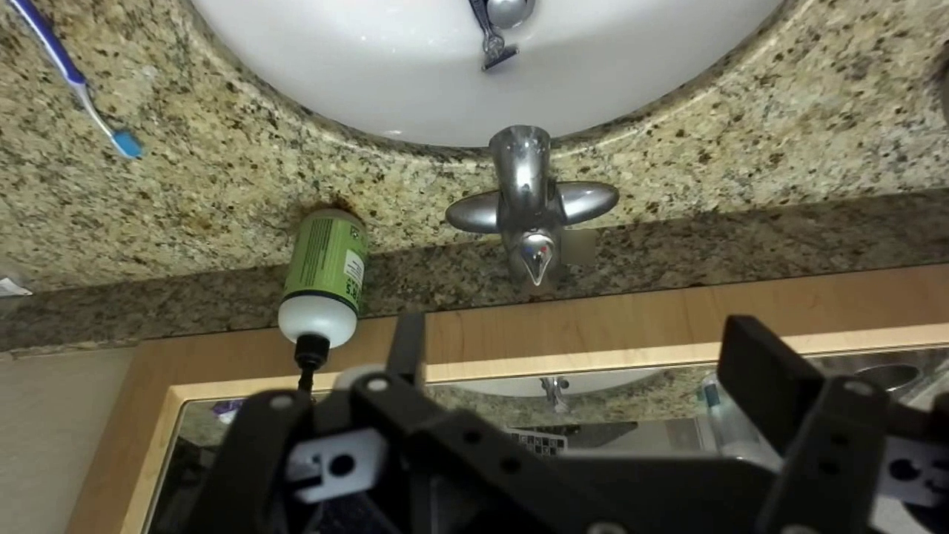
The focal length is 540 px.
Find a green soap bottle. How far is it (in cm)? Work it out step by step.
Pixel: (326, 260)
Opposite edges: (283, 292), (358, 305)
Size in the image = √((358 − 283)² + (305 − 292)²) = 76 px
Real size ≈ 6.2 cm
Depth = focal length × real size / size in the image = 540 × 6.2 / 76 = 44.1 cm
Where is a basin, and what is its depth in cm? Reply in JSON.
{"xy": [356, 67], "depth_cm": 43.7}
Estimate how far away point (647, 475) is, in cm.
9.1
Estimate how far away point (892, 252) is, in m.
0.459
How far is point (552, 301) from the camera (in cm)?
49.1
